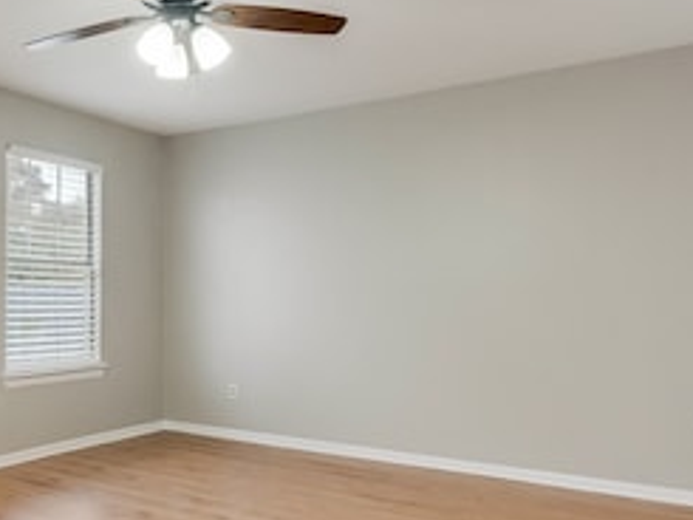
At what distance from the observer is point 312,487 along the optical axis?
14.7 feet

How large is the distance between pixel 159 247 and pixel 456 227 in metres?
2.45

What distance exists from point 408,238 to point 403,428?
1.29 m

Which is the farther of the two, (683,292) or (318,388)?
(318,388)

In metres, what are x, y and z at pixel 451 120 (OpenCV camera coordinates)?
(0.61, -0.91, 5.21)

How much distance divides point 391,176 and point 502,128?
75 cm

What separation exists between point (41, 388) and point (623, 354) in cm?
368

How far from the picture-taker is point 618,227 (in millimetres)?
4812

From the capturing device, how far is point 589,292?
191 inches

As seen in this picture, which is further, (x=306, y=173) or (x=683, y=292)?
(x=306, y=173)

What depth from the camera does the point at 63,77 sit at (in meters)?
4.38

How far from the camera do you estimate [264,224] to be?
5754mm

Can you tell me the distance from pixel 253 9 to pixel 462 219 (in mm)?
2693

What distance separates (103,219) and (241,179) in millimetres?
1145

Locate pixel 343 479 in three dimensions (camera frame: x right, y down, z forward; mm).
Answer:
(-60, 1382, 4720)

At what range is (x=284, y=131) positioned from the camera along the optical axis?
18.8 ft

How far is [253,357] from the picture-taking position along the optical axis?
18.8 ft

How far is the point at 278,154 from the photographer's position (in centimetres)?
573

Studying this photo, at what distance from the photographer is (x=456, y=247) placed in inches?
203

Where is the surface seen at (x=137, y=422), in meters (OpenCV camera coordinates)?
(-1.73, 1.34, 5.79)
